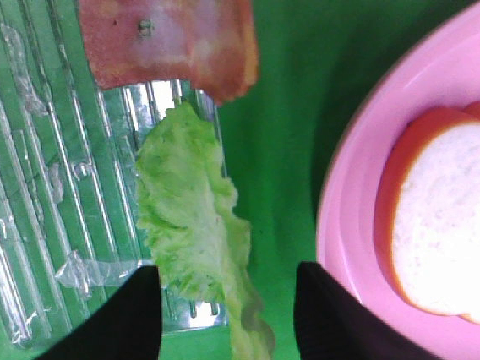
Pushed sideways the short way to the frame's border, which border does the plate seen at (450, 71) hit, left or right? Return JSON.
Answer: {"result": "right"}
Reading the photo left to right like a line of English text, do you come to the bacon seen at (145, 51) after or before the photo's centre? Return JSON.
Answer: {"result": "before"}
